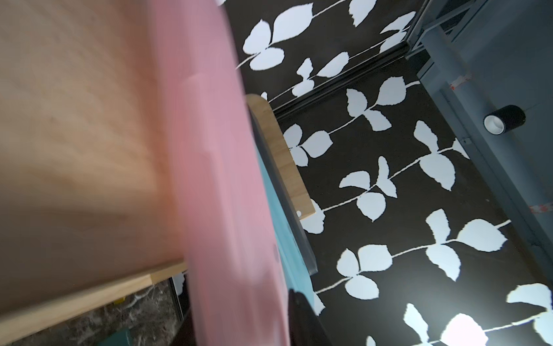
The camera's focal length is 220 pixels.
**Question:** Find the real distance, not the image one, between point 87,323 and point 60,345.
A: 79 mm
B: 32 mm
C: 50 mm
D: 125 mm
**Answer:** C

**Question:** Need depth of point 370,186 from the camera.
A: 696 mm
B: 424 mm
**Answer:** A

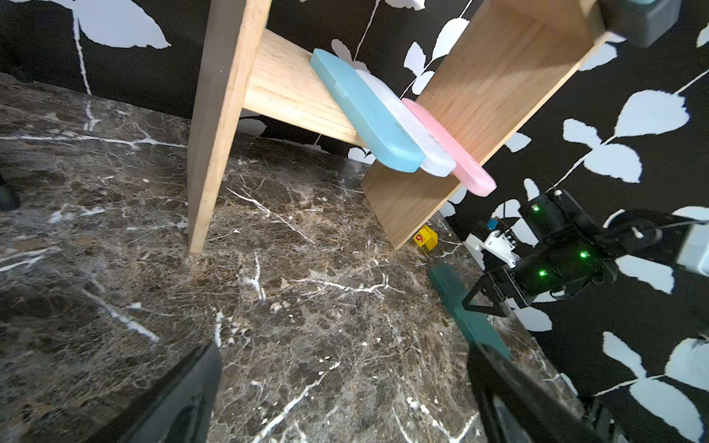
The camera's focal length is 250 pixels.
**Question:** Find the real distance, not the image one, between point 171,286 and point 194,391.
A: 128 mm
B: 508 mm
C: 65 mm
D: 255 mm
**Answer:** D

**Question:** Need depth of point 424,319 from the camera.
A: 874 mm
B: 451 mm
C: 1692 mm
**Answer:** B

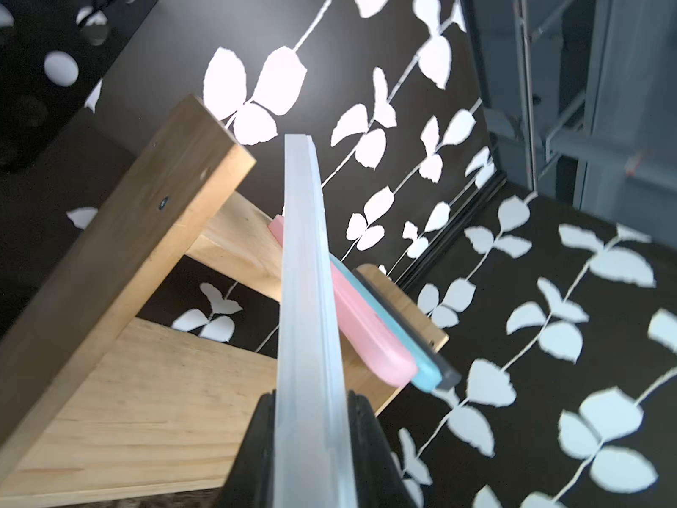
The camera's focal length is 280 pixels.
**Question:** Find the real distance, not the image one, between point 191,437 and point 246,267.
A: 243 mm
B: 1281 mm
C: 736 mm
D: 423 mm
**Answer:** A

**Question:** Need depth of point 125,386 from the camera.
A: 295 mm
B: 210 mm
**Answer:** A

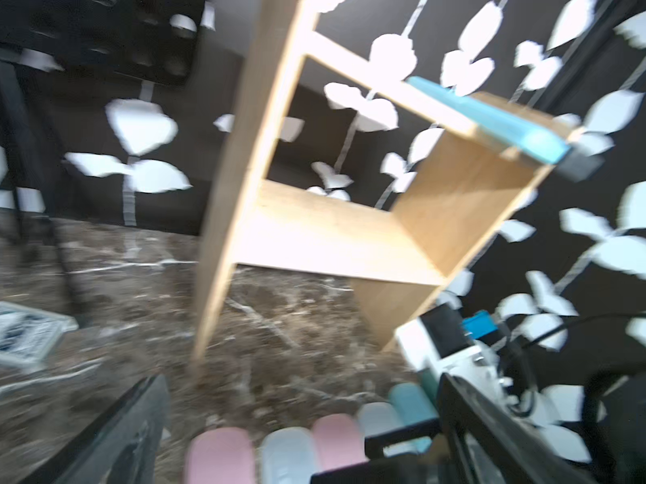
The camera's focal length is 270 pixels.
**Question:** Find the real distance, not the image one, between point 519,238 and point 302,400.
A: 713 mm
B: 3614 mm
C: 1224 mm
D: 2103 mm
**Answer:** A

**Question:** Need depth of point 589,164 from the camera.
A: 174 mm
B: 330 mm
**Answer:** B

